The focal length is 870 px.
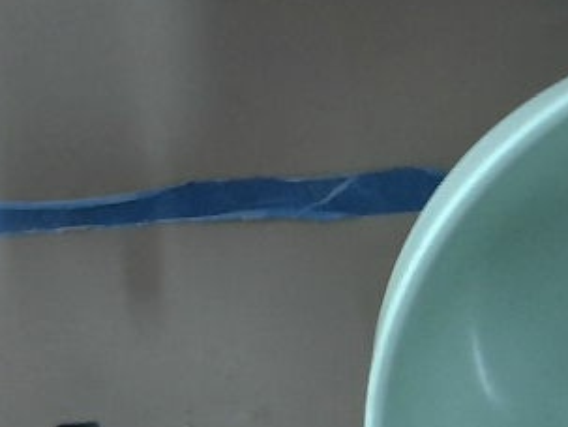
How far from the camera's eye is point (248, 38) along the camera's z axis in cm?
18.4

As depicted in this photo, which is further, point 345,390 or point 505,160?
point 345,390

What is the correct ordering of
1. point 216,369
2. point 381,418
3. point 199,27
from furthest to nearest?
1. point 216,369
2. point 199,27
3. point 381,418

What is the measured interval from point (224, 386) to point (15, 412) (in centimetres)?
4.8

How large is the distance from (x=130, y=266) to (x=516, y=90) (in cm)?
9.4

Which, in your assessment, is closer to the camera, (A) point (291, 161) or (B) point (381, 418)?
(B) point (381, 418)

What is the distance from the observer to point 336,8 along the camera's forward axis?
0.600ft

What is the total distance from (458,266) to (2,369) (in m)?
0.105

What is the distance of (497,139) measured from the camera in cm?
18.9

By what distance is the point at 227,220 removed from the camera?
19.5 cm

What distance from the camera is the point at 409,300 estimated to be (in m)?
0.155

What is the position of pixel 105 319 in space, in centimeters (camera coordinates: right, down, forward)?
(-4.0, 2.4, 20.0)

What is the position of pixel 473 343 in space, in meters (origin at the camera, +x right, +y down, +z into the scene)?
(0.040, 0.028, 0.189)

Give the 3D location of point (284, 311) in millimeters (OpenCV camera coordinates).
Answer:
(0, 22, 202)

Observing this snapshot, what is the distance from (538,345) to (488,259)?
26 mm

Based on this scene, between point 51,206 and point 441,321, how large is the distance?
0.088m

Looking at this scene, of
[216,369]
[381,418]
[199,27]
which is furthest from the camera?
[216,369]

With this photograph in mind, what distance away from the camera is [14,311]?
199 mm

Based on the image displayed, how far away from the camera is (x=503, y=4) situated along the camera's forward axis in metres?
0.184

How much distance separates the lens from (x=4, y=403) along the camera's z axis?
0.205 metres

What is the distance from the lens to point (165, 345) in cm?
20.3

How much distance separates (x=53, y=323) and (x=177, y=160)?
0.154ft

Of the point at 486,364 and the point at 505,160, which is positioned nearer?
the point at 505,160
